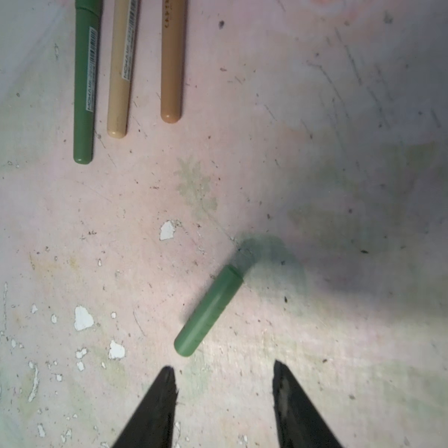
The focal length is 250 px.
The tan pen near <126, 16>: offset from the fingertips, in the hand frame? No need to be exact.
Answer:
Left by 5 cm; up by 13 cm; forward by 11 cm.
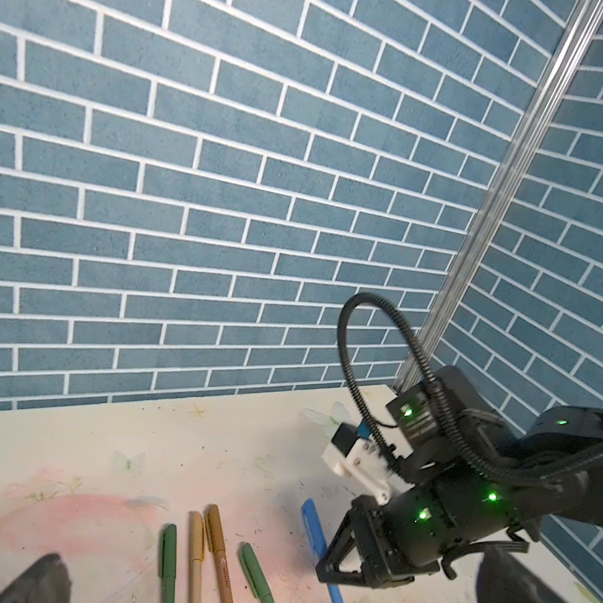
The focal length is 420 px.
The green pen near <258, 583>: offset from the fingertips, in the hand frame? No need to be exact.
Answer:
Left by 1 cm; down by 35 cm; forward by 23 cm.
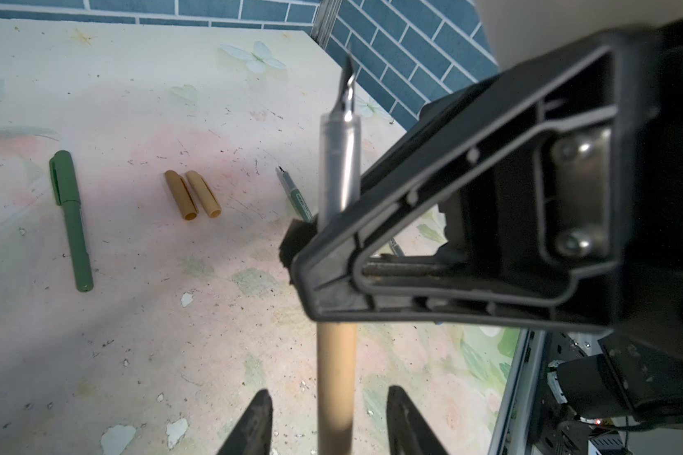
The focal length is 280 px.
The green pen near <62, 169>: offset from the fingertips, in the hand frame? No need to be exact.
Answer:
Left by 25 cm; up by 3 cm; forward by 20 cm.
